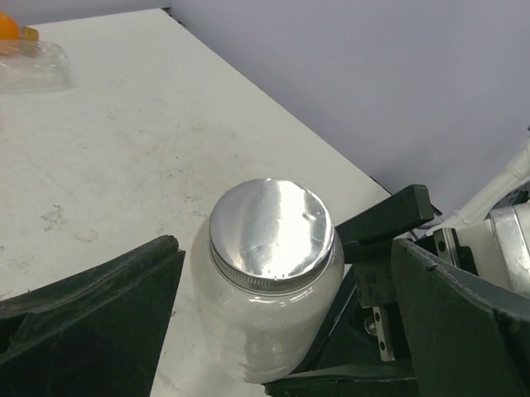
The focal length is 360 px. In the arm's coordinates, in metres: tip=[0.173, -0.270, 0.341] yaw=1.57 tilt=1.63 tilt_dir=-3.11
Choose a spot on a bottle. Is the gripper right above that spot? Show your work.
Bottle: pixel (267, 258)
Going straight down, the gripper lands at: (283, 243)
Offset right in the image ≈ -0.007 m
Offset up in the image ≈ -0.010 m
Image right, in the arm's axes = (cos(yaw), sin(yaw)) = (cos(1.57), sin(1.57)) = (0.001, 1.000)
Image up, in the arm's axes = (-sin(yaw), cos(yaw)) = (-1.000, 0.001)
Move = offset right × image right + offset up × image up = -0.007 × (0.001, 1.000) + (-0.010) × (-1.000, 0.001) = (0.010, -0.007) m
Target = tip + move = (0.173, -0.270) + (0.010, -0.007) = (0.183, -0.277) m
Length of the move = √(0.010² + (-0.007)²) = 0.012 m
Lined up (within 0.02 m)? 0.012 < 0.02, so yes
